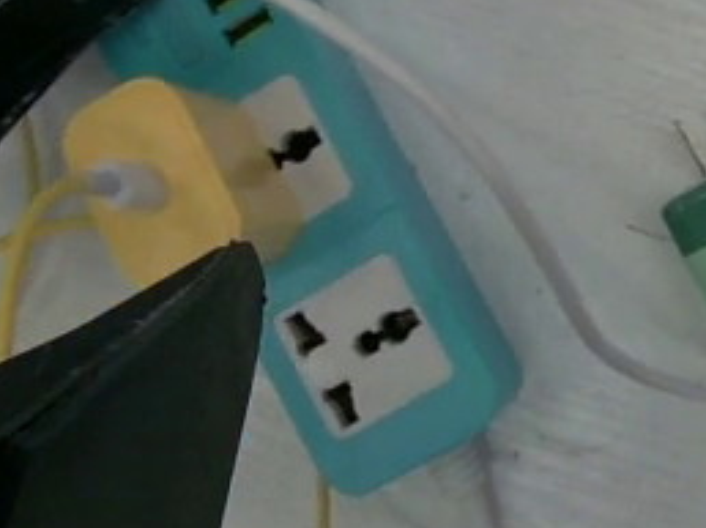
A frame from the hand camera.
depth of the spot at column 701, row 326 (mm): 264
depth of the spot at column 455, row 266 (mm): 270
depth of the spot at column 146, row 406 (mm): 113
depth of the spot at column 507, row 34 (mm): 274
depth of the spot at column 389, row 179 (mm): 256
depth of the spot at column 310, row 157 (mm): 261
